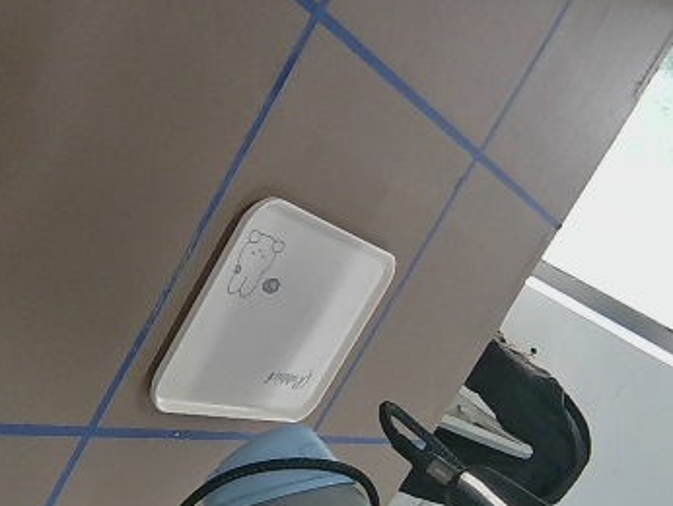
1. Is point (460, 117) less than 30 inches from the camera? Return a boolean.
false
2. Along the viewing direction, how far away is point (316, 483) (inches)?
I'd estimate 19.9 inches.
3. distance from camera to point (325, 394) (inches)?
42.5 inches from the camera.
